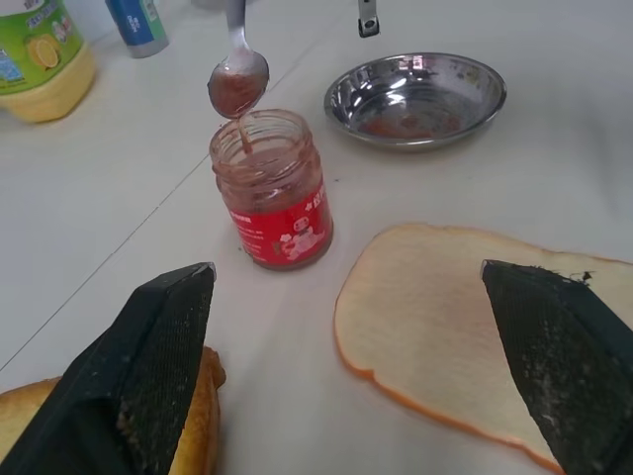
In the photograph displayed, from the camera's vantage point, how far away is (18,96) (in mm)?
421

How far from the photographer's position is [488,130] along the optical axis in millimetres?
300

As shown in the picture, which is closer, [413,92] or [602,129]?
[602,129]

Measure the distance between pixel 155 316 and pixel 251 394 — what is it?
134mm

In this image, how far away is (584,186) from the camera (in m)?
0.244

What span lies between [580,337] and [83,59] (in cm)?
58.8

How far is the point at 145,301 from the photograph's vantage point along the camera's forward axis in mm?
72

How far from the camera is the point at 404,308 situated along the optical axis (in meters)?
0.194

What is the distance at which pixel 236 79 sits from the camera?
0.181 m

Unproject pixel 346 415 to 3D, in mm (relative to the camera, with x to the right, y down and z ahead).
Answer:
(13, 78, 174)

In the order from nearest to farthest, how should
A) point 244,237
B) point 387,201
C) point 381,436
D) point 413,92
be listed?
point 381,436 < point 244,237 < point 387,201 < point 413,92

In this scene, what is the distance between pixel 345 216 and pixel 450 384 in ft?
0.424

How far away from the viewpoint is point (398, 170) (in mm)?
284

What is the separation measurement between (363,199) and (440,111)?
11.6cm

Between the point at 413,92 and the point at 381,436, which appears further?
the point at 413,92

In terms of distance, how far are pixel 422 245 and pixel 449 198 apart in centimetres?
5.4

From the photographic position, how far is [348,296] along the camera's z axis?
0.206m

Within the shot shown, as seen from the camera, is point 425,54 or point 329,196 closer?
point 329,196

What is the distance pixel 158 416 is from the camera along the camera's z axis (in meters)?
0.068

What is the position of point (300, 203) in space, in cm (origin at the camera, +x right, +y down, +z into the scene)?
(-0.9, -2.0, 20.3)

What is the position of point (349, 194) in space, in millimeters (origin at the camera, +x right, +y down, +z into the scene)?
(23, -33, 275)

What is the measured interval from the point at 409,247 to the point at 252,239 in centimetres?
8.8

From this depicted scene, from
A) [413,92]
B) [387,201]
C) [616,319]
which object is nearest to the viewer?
[616,319]
